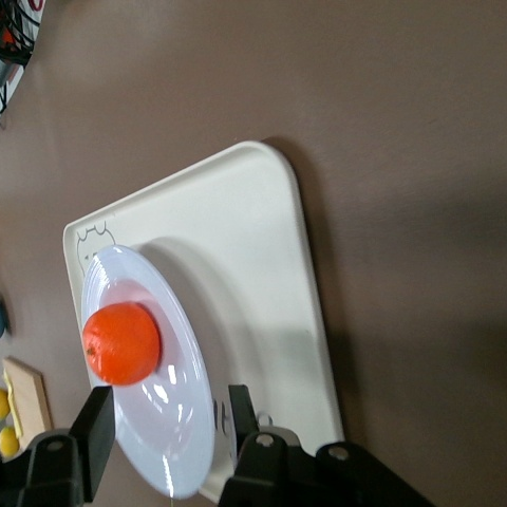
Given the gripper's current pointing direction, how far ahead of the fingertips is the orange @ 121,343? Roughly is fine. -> 17 centimeters
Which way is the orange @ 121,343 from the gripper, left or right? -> left
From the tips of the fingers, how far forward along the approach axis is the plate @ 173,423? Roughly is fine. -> 18 centimeters
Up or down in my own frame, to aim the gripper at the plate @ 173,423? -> down
